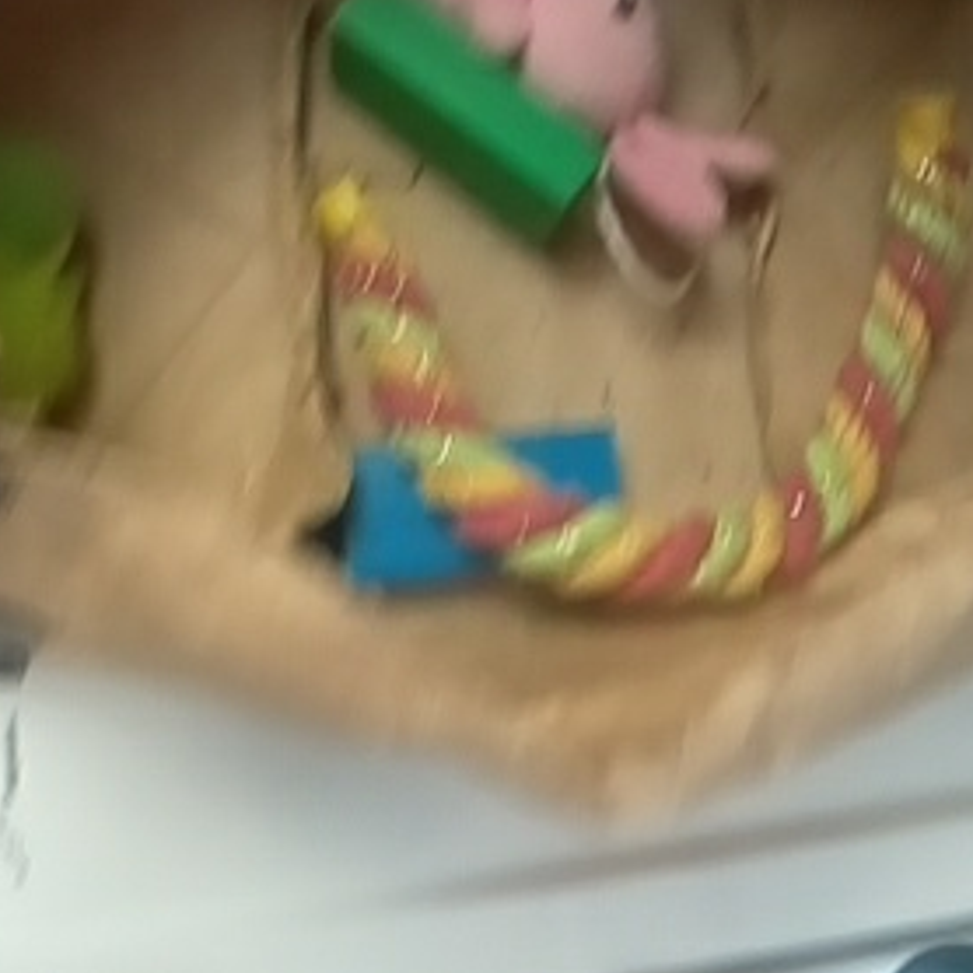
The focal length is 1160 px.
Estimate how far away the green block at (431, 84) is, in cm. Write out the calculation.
Real size: about 6.9 cm
Endpoints: (340, 12), (578, 201)
Size in the image = sqrt((578 - 340)^2 + (201 - 12)^2) = 304 px
Distance from the camera = focal length * real size / size in the image = 1160 * 6.9 / 304 = 26.3 cm
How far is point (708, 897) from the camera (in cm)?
27.2
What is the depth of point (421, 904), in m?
0.268
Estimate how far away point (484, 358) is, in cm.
28.2
